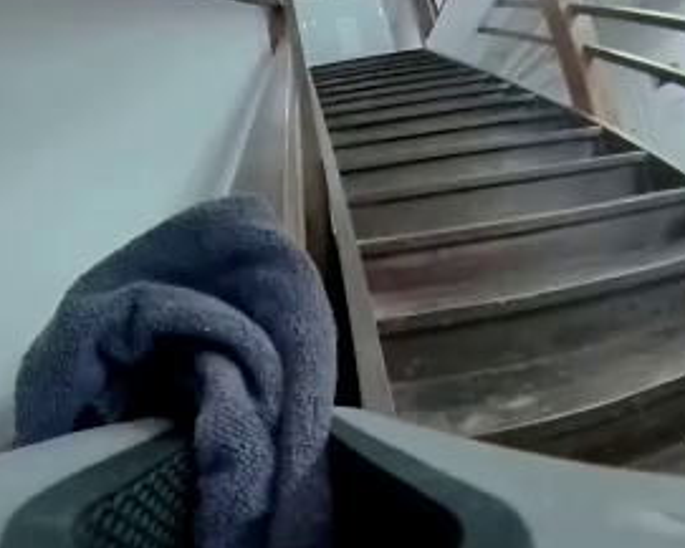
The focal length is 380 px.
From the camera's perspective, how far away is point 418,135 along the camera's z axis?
1711 millimetres

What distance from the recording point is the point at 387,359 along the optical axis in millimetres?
835

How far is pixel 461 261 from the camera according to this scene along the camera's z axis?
104.8 centimetres

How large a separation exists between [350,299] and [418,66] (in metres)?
2.577

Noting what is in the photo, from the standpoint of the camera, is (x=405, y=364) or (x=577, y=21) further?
(x=577, y=21)

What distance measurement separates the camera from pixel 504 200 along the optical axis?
1.235 meters

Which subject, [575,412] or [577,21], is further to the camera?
[577,21]

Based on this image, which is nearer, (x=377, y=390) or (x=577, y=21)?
(x=377, y=390)

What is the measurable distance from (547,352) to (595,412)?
239 mm

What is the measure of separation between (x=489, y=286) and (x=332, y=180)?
0.636 m

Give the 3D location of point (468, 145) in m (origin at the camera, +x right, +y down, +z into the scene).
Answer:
(0.529, -0.515, 1.502)

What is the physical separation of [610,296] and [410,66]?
8.470 ft

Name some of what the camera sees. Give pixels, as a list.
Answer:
- cloth (203, 369)

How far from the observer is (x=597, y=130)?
144.9cm

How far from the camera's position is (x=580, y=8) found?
1.414 meters

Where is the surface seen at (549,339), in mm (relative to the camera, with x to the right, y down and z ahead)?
(466, 153, 835)

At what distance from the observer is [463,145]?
4.927ft

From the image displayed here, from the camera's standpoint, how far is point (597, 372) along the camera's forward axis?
2.454 feet
